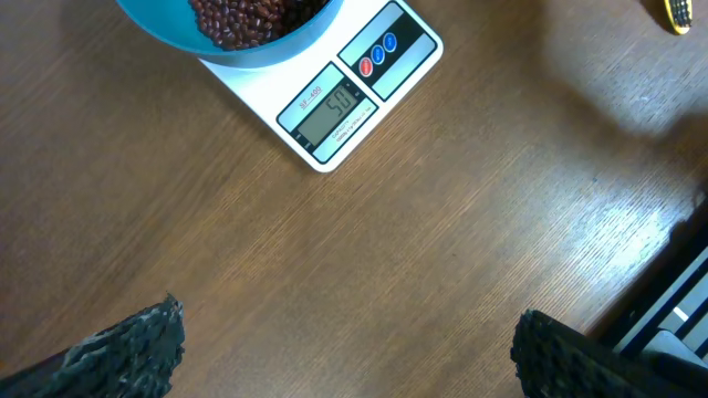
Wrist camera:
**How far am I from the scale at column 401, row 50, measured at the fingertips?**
approx. 262 millimetres

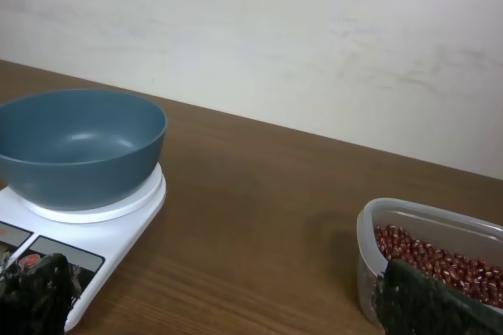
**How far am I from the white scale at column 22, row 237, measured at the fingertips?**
approx. 265 millimetres

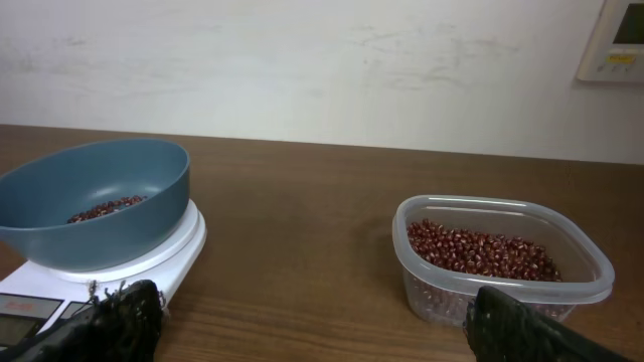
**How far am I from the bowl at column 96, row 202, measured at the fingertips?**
approx. 367 millimetres

